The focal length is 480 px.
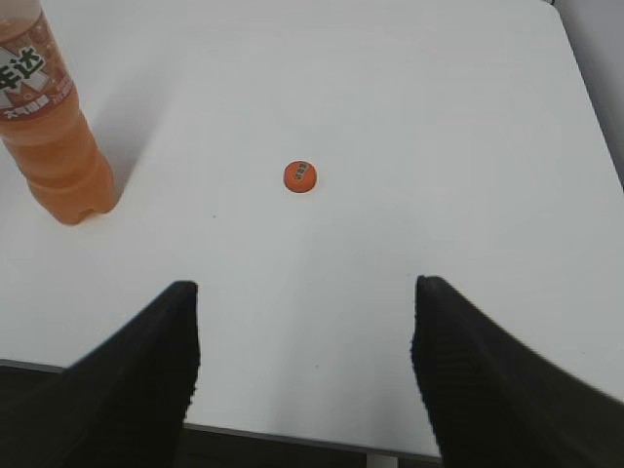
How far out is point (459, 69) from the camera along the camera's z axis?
1.796ft

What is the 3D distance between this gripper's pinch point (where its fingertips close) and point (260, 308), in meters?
0.246

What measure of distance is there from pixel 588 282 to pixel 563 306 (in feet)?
0.117

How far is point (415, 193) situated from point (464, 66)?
0.673ft

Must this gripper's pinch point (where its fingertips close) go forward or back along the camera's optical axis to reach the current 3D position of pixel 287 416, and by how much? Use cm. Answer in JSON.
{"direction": "forward", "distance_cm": 19.5}

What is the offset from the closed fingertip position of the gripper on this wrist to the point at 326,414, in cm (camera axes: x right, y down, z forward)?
(0.9, 10.6, 19.7)

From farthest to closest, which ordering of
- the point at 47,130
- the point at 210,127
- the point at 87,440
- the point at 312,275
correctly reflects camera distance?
the point at 210,127 → the point at 312,275 → the point at 47,130 → the point at 87,440

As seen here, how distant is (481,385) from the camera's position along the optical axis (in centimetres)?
8.2

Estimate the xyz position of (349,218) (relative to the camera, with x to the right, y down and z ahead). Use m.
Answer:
(0.031, 0.002, 0.414)

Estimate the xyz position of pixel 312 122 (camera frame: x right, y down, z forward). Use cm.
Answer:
(-0.2, -9.5, 48.3)

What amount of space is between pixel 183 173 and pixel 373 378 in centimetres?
24.2

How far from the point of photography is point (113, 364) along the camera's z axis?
0.265 feet

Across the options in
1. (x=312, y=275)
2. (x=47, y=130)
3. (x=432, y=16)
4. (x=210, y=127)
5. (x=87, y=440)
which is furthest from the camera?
(x=432, y=16)

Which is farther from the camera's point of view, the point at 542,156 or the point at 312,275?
the point at 542,156

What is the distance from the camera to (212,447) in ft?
1.074

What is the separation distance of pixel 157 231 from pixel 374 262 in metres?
0.181

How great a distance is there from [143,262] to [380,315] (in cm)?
18.9

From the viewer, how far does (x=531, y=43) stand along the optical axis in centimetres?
58.6

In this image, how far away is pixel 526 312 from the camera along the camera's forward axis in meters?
0.371

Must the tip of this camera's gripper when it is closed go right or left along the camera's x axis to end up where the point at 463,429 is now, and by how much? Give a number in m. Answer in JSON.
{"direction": "right", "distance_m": 0.029}

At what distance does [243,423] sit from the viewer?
31.2cm

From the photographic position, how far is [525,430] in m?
0.066

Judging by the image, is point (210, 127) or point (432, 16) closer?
point (210, 127)

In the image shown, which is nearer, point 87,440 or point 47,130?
point 87,440

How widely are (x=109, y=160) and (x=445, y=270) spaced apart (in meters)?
0.311

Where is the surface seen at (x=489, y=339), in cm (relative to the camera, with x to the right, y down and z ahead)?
(3.2, 2.3, 8.8)

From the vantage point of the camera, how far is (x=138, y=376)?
0.081 metres
